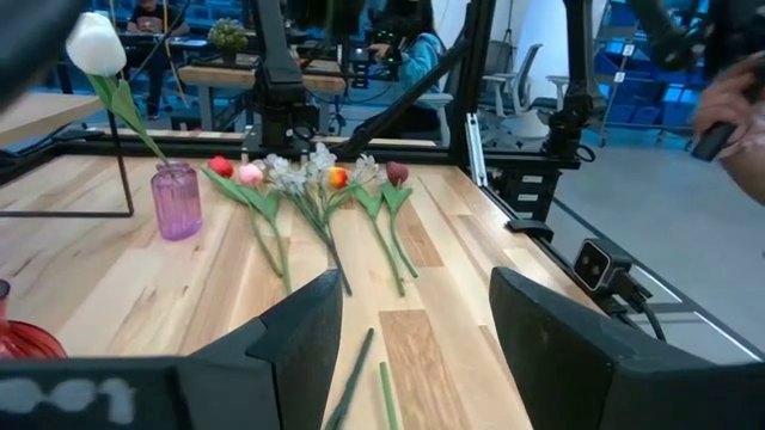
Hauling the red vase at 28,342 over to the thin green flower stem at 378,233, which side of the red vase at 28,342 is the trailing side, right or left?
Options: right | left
left

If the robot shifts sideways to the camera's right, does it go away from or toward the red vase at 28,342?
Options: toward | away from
away from

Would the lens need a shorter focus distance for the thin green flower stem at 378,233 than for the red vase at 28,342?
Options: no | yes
no

